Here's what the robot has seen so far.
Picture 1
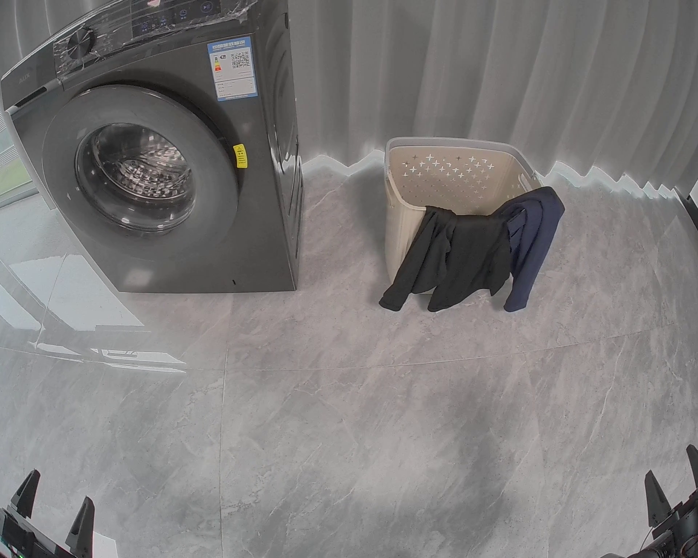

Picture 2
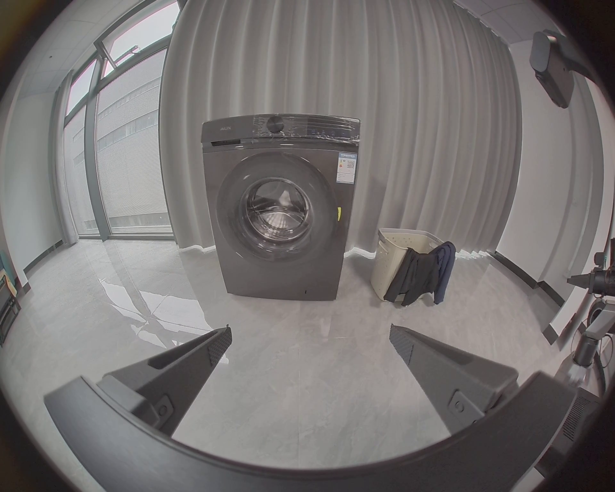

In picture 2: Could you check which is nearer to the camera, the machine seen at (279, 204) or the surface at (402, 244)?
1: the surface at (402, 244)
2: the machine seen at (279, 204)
2: the machine seen at (279, 204)
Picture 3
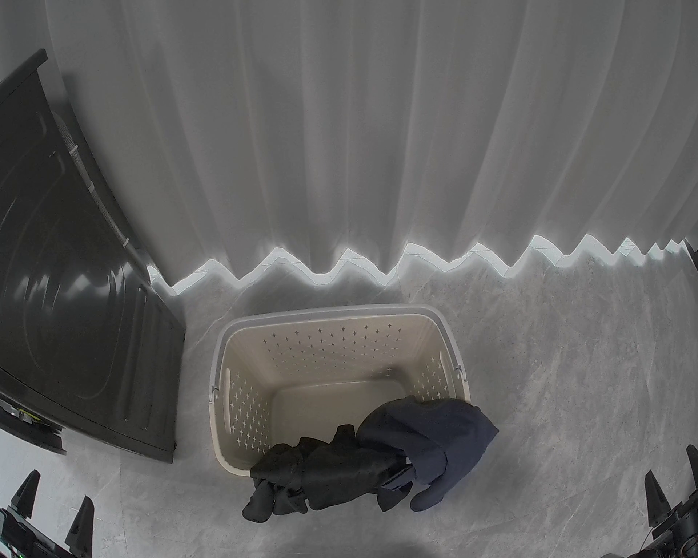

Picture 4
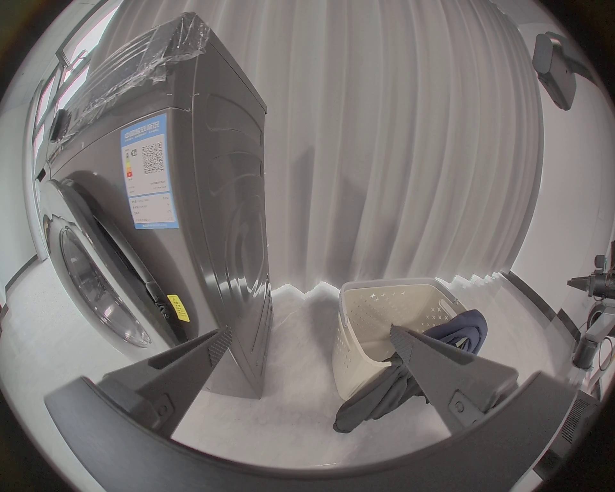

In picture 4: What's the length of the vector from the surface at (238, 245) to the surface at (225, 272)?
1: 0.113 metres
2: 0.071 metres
2: 0.071 metres
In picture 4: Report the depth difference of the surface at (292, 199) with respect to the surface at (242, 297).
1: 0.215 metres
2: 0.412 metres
2: 0.412 metres
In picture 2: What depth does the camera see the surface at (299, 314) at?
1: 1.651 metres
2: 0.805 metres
2: 0.805 metres
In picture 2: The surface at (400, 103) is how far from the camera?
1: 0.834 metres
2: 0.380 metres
1: 0.834 metres
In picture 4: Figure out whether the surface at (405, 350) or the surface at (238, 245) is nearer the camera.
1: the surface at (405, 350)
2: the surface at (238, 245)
1: the surface at (405, 350)
